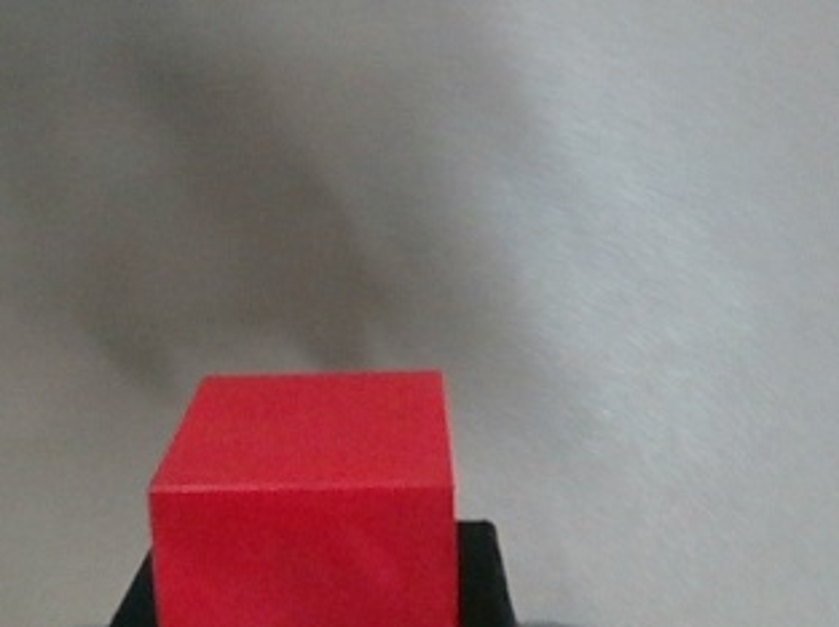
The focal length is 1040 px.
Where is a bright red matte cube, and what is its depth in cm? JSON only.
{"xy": [301, 491], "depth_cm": 12.5}
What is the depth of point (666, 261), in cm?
21.5
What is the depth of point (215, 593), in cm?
12.6
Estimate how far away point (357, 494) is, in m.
0.13
